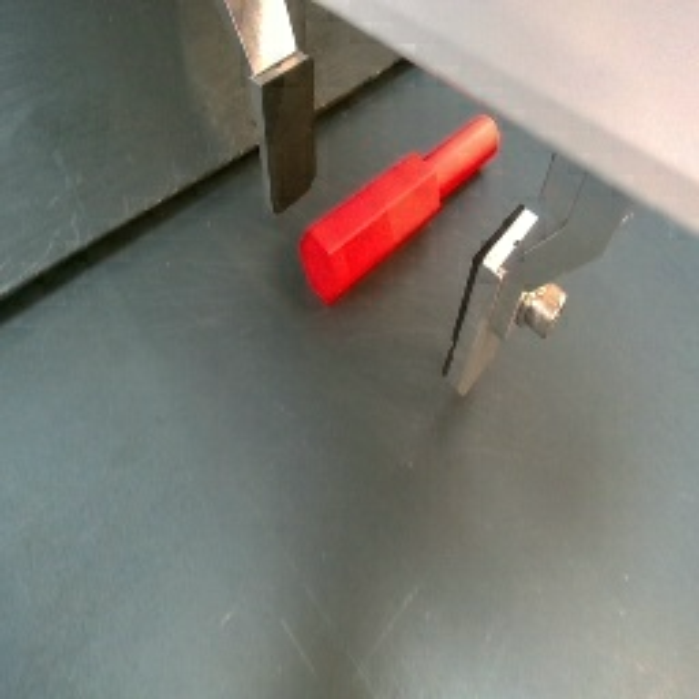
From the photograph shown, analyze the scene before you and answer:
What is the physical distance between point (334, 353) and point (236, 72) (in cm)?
10.4

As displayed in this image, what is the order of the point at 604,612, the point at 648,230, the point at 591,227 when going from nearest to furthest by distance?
the point at 591,227 → the point at 604,612 → the point at 648,230

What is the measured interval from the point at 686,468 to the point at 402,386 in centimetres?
9.0

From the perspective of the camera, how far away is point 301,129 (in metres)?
0.150

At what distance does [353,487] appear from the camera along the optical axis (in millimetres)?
126

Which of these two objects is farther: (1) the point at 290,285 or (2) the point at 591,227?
(1) the point at 290,285

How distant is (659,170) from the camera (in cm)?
5.7

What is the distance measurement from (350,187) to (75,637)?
0.154 meters

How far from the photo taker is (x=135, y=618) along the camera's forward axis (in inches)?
4.24

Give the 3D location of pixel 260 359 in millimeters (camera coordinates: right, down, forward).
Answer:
(-27, 2, 145)

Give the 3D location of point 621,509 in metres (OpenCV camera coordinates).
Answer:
(0.083, 0.035, 0.125)

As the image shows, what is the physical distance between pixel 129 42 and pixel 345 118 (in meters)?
0.098

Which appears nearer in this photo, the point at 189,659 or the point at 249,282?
the point at 189,659

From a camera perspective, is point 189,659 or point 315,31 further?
point 315,31

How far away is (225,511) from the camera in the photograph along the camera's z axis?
0.397ft

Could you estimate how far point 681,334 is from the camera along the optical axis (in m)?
0.157

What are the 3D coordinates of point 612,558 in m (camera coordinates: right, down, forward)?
(0.076, 0.043, 0.119)

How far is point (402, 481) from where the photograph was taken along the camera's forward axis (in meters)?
0.127

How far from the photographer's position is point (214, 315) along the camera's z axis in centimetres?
15.3

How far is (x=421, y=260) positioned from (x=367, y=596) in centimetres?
9.8

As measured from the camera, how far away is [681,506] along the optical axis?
0.126 meters

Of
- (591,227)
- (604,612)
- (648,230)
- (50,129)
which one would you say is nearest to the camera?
(591,227)

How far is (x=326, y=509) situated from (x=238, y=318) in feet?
0.203
